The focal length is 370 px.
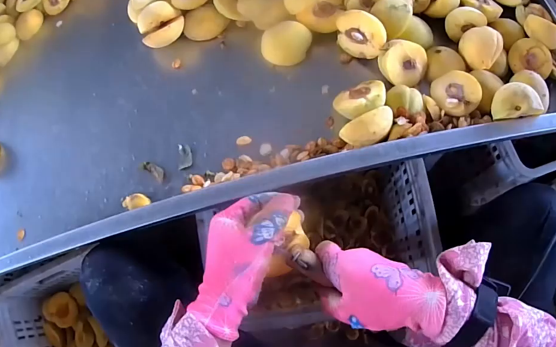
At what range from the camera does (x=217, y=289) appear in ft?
0.960

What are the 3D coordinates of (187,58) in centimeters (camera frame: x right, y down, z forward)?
(-13.5, -17.6, 52.8)

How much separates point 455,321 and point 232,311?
18.3 cm

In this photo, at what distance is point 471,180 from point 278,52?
55.2 cm

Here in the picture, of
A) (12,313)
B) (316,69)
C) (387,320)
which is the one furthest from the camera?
(12,313)

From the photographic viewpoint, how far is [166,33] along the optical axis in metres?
0.497

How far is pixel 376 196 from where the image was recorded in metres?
0.771

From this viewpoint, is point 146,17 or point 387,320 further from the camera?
point 146,17

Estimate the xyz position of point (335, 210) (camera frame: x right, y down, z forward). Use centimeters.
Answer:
(12.0, 7.7, 75.9)

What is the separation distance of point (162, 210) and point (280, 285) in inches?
14.48

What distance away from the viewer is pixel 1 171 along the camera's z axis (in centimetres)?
54.2

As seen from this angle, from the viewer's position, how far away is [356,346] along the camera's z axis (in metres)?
0.664

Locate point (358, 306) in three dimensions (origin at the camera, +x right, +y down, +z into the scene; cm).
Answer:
(6.7, 10.9, 28.7)

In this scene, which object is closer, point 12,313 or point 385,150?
point 385,150

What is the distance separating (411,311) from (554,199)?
254 millimetres

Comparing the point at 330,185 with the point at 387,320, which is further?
the point at 330,185

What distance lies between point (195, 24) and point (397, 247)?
1.842 feet

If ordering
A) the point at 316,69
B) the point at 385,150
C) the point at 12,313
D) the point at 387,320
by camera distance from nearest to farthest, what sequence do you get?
1. the point at 387,320
2. the point at 385,150
3. the point at 316,69
4. the point at 12,313

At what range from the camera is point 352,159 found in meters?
0.391

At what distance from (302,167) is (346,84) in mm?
154

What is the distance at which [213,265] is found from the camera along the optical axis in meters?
0.307

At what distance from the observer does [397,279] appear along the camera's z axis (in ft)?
0.915

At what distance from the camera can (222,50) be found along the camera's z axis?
523 mm
